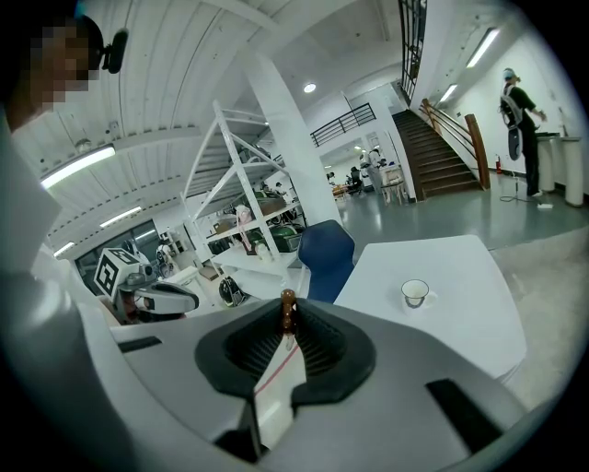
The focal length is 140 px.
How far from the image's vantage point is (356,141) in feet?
17.11

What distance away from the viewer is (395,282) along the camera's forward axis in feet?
1.51

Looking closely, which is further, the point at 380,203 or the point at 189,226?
the point at 189,226

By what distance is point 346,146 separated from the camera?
5.52 m

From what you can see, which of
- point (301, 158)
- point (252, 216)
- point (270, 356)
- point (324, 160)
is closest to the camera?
point (270, 356)

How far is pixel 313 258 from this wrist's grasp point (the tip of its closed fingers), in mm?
1019

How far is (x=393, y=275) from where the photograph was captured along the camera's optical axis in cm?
49.9

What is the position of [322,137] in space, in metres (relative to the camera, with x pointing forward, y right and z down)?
(5.765, 1.388, -4.499)

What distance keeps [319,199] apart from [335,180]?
5.85 m

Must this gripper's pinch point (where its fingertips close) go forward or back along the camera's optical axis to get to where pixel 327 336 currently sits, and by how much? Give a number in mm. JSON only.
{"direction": "back", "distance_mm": 38}

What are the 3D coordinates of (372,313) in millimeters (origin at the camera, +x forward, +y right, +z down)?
(391, 264, 269)

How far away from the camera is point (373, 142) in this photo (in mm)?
4669

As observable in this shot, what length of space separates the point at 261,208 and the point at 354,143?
20.992ft

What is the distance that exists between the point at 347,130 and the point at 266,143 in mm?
3551

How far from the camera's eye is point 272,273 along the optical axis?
1.12 m

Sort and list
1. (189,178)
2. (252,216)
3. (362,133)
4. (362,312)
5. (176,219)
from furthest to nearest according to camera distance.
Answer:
(362,133) > (176,219) > (189,178) > (252,216) > (362,312)

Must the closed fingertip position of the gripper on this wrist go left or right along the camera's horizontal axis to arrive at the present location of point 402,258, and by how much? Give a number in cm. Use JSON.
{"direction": "right", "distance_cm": 52.5}

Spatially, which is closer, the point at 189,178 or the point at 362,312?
the point at 362,312

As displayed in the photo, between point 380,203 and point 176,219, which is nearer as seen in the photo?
point 380,203

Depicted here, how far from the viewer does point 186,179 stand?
3.38 metres

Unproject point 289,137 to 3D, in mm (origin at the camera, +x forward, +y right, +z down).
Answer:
(1053, -31, -812)

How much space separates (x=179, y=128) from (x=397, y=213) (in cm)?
391.5

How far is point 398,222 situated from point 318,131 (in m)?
6.09

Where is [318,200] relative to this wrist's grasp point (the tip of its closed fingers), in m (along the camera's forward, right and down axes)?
(1.082, 0.232, -0.339)

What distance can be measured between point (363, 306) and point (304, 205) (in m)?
0.96

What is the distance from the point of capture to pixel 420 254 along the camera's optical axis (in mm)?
511

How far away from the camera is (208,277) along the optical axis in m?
3.35
